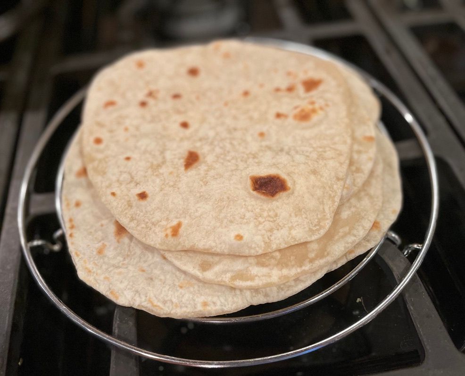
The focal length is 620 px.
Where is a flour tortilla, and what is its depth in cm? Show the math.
Location: (144, 262)
Endpoints: (64, 217), (278, 300)
Span in the image = √((278 - 64)² + (300 - 217)²) = 230 px
Actual span ≈ 13.2 cm
Distance = focal length · actual span / span in the image = 620 · 13.2 / 230 = 35.6 cm
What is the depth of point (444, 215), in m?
0.422
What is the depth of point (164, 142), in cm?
39.9
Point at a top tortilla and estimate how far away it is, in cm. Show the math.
Location: (220, 146)
Endpoints: (84, 141), (350, 150)
Span in the image = √((350 - 84)² + (150 - 141)²) = 266 px
Actual span ≈ 16.8 cm
Distance = focal length · actual span / span in the image = 620 · 16.8 / 266 = 39.2 cm
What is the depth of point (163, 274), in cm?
35.7
